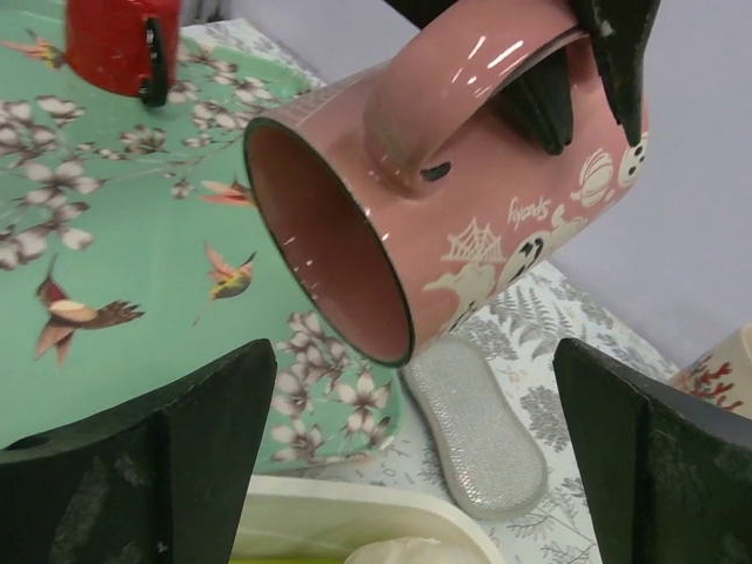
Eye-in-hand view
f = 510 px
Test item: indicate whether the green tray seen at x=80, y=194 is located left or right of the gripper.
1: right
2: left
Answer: 2
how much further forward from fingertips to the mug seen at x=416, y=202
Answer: 0.012 m
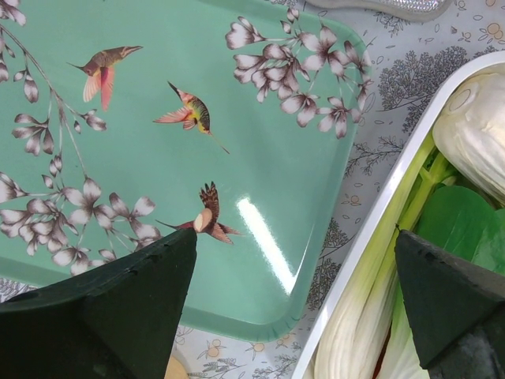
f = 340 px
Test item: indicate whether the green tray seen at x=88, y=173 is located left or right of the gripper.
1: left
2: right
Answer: 1
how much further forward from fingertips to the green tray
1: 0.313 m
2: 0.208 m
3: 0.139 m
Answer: 3
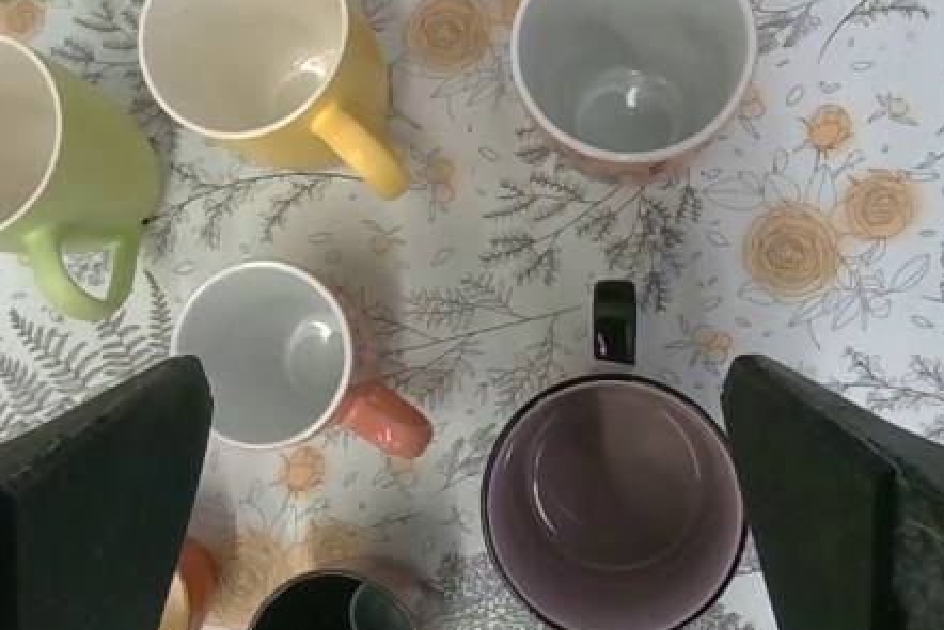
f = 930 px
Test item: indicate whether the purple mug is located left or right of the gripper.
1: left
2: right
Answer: 2
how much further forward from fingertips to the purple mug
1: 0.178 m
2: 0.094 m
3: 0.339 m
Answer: 2
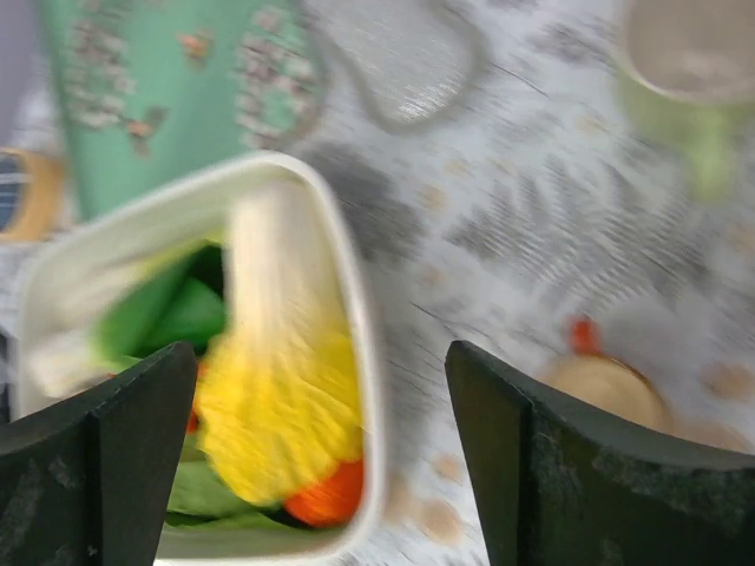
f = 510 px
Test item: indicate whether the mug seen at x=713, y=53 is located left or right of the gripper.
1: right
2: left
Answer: 1
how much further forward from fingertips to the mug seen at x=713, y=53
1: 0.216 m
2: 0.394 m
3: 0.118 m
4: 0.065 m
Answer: 1
